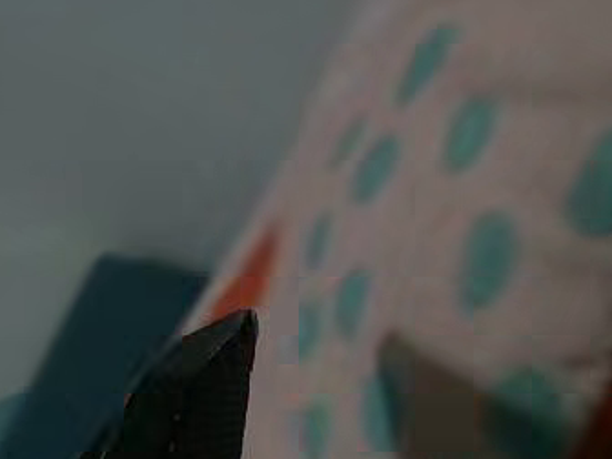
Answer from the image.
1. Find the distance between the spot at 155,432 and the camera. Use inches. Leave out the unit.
3.2
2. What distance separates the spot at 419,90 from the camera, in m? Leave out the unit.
0.141
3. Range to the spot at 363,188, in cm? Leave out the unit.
15.0
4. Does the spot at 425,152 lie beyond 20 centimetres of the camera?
no
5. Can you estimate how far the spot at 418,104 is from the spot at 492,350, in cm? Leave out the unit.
5.4
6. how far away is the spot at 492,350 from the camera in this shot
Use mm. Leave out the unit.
105
